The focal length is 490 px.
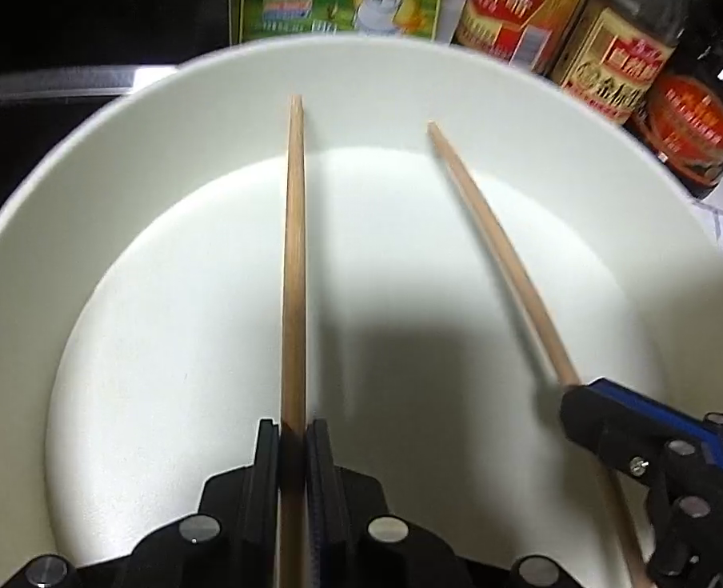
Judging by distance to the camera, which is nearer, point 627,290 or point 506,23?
point 627,290

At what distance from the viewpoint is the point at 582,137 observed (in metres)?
0.195

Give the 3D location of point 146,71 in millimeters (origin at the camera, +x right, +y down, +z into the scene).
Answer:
(-124, -135, 251)

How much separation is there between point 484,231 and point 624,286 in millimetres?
79

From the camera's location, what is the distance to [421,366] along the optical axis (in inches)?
7.09

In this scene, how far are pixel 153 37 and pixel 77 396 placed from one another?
205 mm

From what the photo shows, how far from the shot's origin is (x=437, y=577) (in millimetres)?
65

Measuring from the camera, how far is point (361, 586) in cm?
6.8

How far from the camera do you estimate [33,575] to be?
5.3 cm

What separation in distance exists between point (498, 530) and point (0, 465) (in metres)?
0.166

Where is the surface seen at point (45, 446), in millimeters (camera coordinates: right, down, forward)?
(-107, 53, 136)

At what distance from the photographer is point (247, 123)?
18.7 cm

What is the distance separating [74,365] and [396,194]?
0.150 metres

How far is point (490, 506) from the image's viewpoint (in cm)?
16.0

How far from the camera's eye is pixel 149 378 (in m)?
0.157

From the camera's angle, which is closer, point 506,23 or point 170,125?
point 170,125

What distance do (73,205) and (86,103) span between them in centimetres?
15.3

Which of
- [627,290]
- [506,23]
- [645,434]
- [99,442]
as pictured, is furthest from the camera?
[506,23]

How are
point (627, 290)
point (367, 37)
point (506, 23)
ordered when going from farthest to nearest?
point (506, 23) > point (627, 290) > point (367, 37)

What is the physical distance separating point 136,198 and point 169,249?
2.5cm

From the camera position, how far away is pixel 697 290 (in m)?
0.182

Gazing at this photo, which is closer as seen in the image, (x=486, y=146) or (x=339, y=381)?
(x=339, y=381)

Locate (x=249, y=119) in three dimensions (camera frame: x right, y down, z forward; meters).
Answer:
(-0.044, -0.071, 0.186)
